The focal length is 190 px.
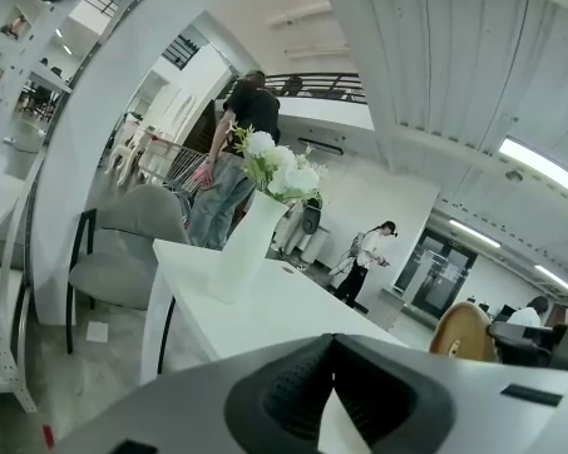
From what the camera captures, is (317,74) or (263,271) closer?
(263,271)

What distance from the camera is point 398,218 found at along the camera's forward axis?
2999mm

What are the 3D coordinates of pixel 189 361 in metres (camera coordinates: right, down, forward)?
(-0.558, 0.724, 0.896)

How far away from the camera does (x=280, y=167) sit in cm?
31.1

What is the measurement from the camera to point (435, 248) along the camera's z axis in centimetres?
393.6

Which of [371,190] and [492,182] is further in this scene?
[371,190]

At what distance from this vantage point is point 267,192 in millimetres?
360

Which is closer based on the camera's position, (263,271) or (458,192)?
(263,271)

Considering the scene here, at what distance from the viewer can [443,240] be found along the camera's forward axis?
3.863m

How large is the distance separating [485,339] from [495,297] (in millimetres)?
5739

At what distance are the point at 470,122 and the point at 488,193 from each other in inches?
58.52

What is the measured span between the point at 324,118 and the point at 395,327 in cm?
404.4

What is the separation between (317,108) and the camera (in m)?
3.083

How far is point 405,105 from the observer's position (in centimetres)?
181.3

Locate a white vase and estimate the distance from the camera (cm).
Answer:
(246, 251), 38.2 cm

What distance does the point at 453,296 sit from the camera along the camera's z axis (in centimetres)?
343.6

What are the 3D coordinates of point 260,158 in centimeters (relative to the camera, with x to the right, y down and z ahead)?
(-4.3, -11.7, 32.5)

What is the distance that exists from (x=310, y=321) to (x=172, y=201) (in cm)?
90.5
